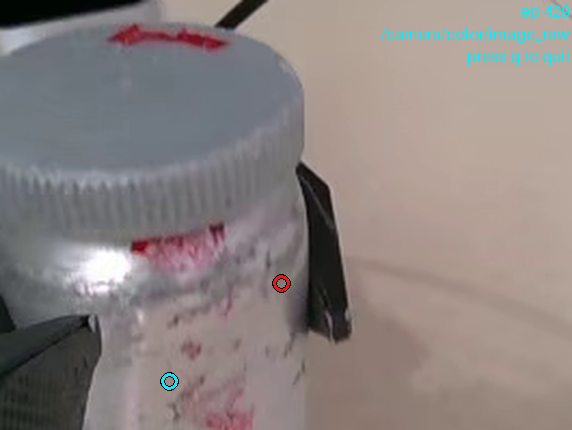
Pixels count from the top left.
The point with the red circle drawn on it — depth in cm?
12.8
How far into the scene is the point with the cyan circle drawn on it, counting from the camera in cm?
12.4
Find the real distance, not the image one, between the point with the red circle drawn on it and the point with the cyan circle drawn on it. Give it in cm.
2.2
